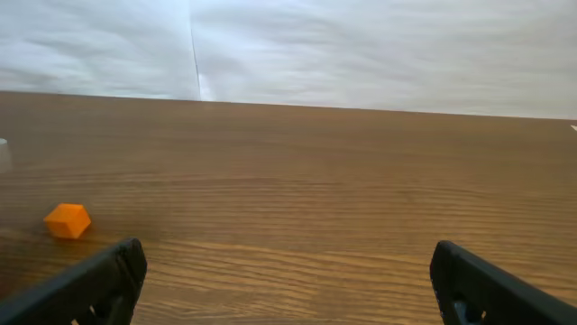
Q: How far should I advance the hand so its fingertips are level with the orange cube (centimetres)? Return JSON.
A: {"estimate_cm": 16.9}
